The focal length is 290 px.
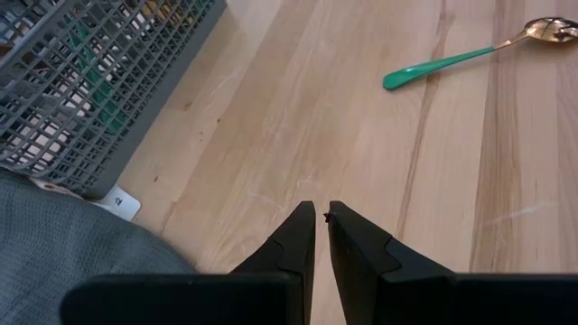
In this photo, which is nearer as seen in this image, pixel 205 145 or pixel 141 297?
pixel 141 297

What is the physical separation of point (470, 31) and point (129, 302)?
350mm

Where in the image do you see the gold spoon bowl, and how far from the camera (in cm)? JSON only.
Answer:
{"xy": [552, 26], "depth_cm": 25.5}

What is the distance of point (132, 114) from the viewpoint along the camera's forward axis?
12.41 inches

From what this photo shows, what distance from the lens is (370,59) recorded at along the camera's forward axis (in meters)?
0.30

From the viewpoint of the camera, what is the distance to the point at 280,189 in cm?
25.3

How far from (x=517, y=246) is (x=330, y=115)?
0.17 m

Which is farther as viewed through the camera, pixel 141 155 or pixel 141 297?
pixel 141 155

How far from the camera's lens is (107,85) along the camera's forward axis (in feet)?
0.99

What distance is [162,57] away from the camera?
34.4 cm

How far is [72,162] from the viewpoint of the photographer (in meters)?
0.27

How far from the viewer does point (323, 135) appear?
0.27 metres

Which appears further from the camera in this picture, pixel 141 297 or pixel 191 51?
pixel 191 51

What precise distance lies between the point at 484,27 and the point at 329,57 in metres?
0.15

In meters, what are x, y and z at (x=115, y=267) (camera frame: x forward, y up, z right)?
(0.231, -0.081, -0.140)

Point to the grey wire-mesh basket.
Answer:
[90, 81]

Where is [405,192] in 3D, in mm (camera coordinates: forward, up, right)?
(224, -20, 88)

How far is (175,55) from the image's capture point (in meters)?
0.35

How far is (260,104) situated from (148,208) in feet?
0.49
